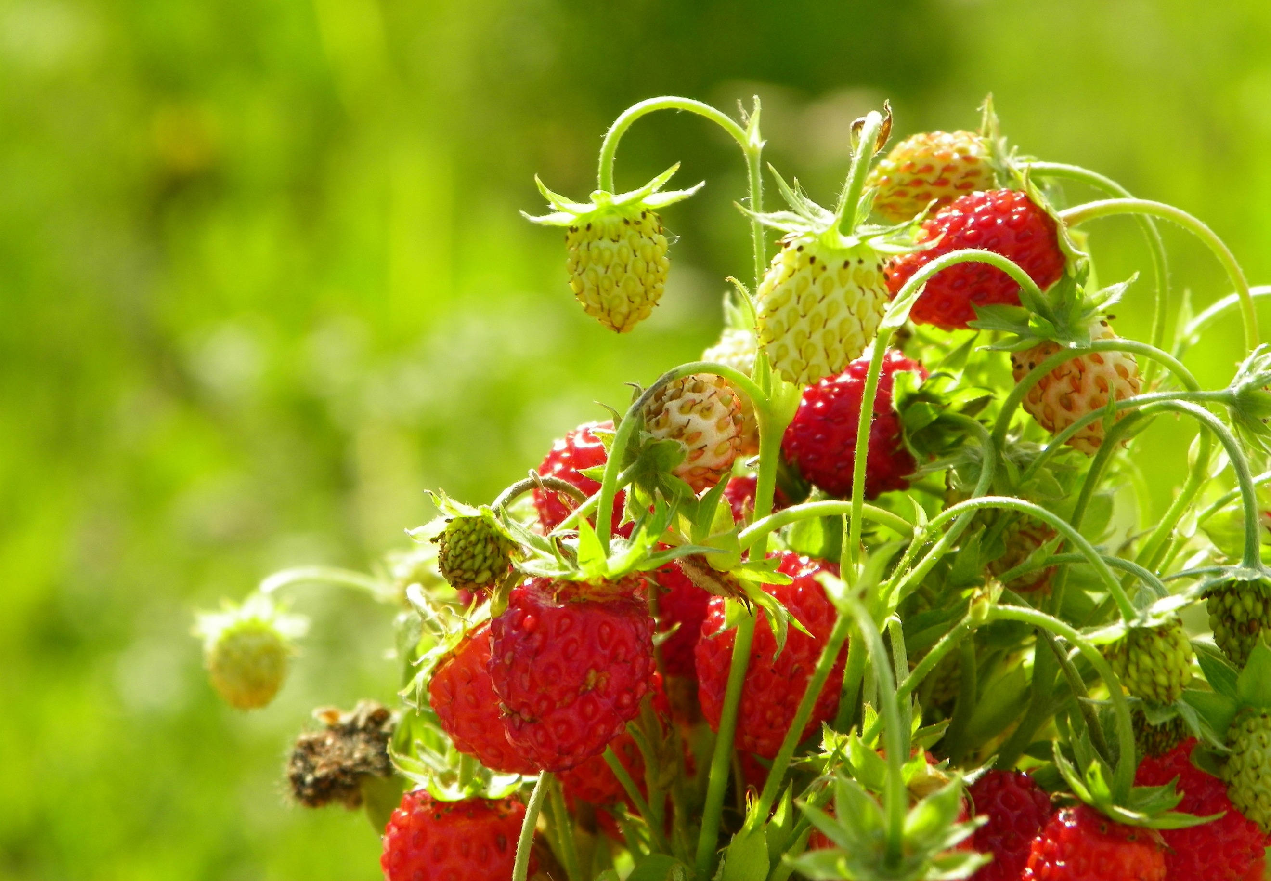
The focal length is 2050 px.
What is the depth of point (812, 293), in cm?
15.3
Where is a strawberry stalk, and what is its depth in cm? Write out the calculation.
Pixel: (881, 350)
Edge pixels: (848, 556), (965, 248)
Apparent size = sqrt((965 - 848)^2 + (556 - 248)^2) = 329 px
Actual size: about 2.5 cm
Distance = focal length * actual size / apparent size = 2050 * 2.5 / 329 = 15.6 cm
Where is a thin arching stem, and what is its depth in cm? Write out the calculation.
Pixel: (1188, 227)
Edge pixels: (1099, 201), (1257, 315)
Apparent size = sqrt((1257 - 1099)^2 + (315 - 201)^2) = 195 px
Actual size: about 1.7 cm
Distance = focal length * actual size / apparent size = 2050 * 1.7 / 195 = 17.9 cm
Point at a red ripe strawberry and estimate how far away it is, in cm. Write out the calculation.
Pixel: (768, 673)
Edge pixels: (737, 746), (816, 561)
Apparent size = sqrt((816 - 737)^2 + (746 - 561)^2) = 201 px
Actual size: about 1.7 cm
Distance = focal length * actual size / apparent size = 2050 * 1.7 / 201 = 17.3 cm
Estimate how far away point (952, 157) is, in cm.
18.8
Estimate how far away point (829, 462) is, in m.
0.182
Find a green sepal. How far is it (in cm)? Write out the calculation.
Pixel: (609, 201)
Edge pixels: (521, 215), (704, 185)
Apparent size = sqrt((704 - 521)^2 + (215 - 185)^2) = 185 px
Actual size: about 1.5 cm
Distance = focal length * actual size / apparent size = 2050 * 1.5 / 185 = 16.6 cm
